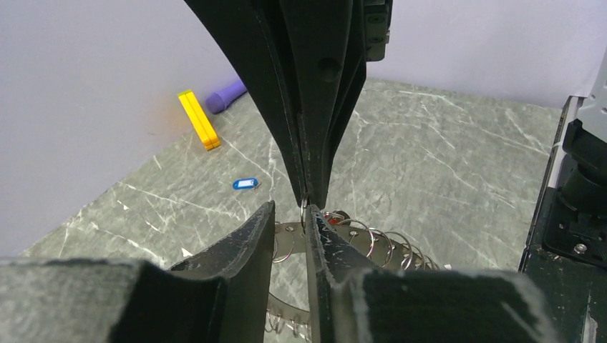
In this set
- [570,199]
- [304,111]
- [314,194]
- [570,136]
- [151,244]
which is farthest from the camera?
[151,244]

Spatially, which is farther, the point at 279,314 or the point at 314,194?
the point at 279,314

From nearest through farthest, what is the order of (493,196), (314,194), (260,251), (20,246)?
1. (260,251)
2. (314,194)
3. (493,196)
4. (20,246)

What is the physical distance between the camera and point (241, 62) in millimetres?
110

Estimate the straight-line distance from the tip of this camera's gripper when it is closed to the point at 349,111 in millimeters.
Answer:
60

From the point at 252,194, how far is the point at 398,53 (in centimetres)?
49.0

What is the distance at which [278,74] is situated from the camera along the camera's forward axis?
0.366ft

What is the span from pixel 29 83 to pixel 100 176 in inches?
8.01

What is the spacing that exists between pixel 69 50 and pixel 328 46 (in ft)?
2.016

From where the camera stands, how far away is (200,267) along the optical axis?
74 mm

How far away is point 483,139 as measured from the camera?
56.1 centimetres

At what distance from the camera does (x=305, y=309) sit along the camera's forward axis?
395 mm

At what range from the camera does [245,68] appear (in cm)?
11.2

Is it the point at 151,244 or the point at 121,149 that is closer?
the point at 151,244

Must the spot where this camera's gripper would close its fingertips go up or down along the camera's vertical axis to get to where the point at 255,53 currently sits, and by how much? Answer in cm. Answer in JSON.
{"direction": "up", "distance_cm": 5.9}

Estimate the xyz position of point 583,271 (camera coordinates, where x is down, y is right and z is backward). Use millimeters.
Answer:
(117, 336, -366)

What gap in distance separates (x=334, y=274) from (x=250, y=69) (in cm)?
7.8

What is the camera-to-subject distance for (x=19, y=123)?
0.503 metres

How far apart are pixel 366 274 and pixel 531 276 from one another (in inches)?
17.75

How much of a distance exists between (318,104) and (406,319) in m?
0.097

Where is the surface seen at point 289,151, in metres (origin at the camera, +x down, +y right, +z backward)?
(-0.010, -0.006, -0.137)

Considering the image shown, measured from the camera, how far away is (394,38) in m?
0.717

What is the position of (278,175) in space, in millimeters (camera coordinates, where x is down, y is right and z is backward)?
(4, -47, -586)

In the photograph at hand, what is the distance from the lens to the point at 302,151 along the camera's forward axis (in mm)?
136

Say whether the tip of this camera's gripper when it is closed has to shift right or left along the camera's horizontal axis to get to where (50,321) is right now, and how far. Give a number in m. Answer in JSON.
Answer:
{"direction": "left", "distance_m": 0.019}

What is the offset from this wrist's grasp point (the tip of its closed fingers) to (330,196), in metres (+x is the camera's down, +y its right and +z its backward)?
(0.022, 0.053, -0.375)

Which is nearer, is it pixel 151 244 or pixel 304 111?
pixel 304 111
